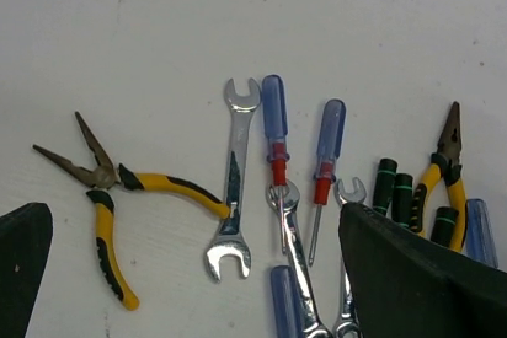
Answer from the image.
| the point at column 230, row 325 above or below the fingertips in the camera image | below |
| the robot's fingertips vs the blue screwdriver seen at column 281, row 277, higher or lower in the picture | higher |
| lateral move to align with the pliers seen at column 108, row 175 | left 75 mm |
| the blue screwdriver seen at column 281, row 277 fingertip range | 260 mm |
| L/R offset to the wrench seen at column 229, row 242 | right 20 mm |
